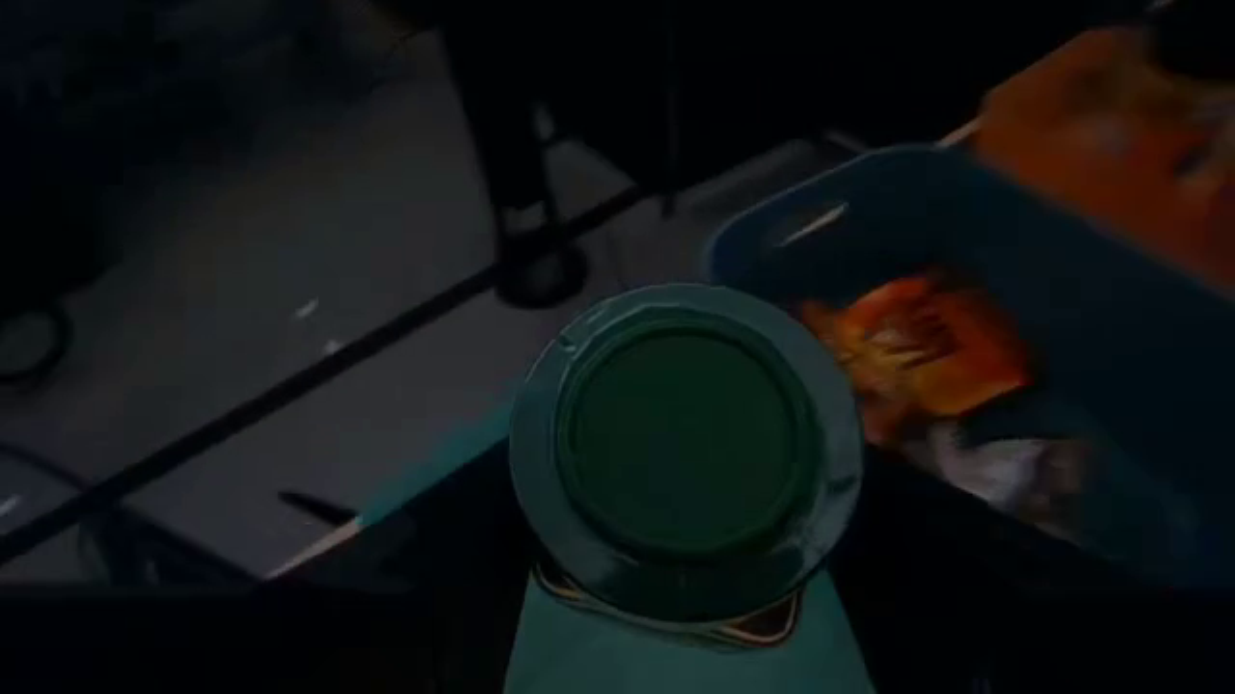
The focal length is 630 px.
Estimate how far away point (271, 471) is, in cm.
130.7
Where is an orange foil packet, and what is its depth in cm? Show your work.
Pixel: (923, 344)
Edge pixels: (890, 282), (947, 415)
Span in pixels = √((947 - 890)² + (415 - 282)²) = 145 px
Physical span ≈ 6.3 cm
Distance = focal length × physical span / span in pixels = 630 × 6.3 / 145 = 27.4 cm
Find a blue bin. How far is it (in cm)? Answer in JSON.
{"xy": [1125, 326], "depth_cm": 24.8}
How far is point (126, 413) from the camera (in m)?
1.439
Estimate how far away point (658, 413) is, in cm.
7.9
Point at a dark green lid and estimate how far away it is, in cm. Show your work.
Pixel: (687, 452)
Edge pixels: (558, 431), (815, 431)
Span in pixels = 815 - 558 = 257 px
Physical span ≈ 3.2 cm
Distance = focal length × physical span / span in pixels = 630 × 3.2 / 257 = 7.8 cm
